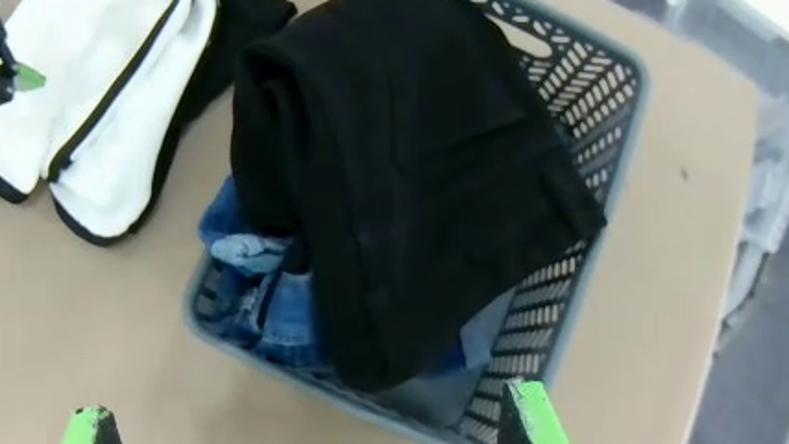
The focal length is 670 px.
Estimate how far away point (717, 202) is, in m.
0.559
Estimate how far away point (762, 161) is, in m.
1.490
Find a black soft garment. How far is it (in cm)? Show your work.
Pixel: (398, 141)
Opposite edges: (309, 13), (481, 307)
Size in the image = √((481 − 309)² + (307 − 13)²) = 341 px
Real size ≈ 19.8 cm
Distance from the camera = focal length × real size ÷ size in the image = 670 × 19.8 ÷ 341 = 38.9 cm
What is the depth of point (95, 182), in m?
0.487
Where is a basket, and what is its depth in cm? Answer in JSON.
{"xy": [590, 84], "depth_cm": 48.9}
